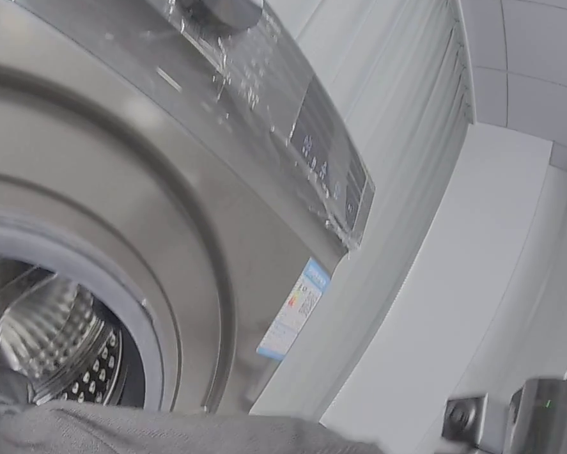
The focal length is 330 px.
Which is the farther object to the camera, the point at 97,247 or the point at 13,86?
the point at 97,247

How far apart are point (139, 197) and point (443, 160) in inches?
101.41

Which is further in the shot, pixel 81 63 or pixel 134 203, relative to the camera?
pixel 134 203

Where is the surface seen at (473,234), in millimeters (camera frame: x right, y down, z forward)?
(1400, -3, 2413)

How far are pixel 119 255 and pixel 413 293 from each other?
2.470 m

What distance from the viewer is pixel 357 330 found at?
2.086m

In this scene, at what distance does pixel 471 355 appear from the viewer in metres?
2.057

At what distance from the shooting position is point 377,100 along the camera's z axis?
1.485 m

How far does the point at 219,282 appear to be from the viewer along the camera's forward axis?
10.43 inches

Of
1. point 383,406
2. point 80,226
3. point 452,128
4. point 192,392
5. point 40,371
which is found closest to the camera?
point 80,226

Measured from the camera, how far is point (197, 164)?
21.3cm

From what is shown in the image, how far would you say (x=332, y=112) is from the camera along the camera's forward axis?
0.323 metres

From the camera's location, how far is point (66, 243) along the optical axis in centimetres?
16.2

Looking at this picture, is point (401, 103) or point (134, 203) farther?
point (401, 103)

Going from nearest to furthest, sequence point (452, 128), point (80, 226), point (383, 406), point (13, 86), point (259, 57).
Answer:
point (13, 86) → point (80, 226) → point (259, 57) → point (383, 406) → point (452, 128)

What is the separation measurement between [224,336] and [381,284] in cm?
198.6

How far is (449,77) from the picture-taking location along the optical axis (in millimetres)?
2156

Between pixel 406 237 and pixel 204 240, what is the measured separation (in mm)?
2168

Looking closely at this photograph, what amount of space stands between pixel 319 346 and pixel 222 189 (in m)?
1.699

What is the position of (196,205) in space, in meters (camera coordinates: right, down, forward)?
(-0.058, -0.016, 0.224)

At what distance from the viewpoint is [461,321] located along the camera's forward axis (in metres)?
2.185

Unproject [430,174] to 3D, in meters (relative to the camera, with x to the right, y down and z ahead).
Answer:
(0.975, -0.369, 2.261)

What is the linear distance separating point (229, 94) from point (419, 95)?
1.907m
